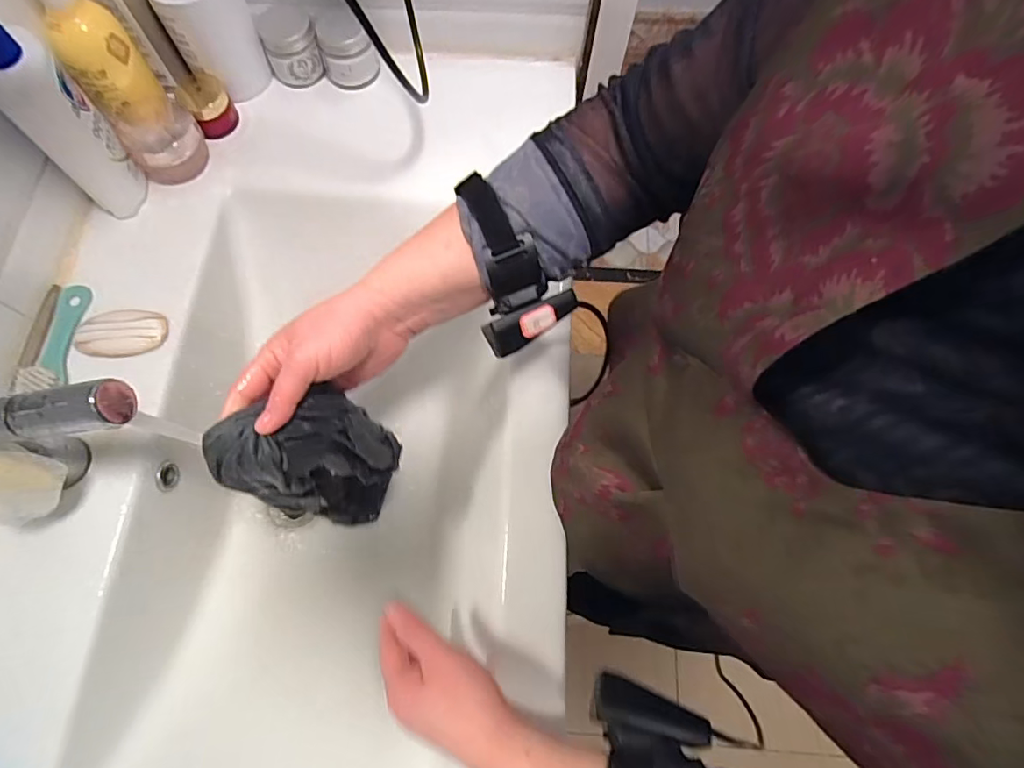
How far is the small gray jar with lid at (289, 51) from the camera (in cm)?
56.2
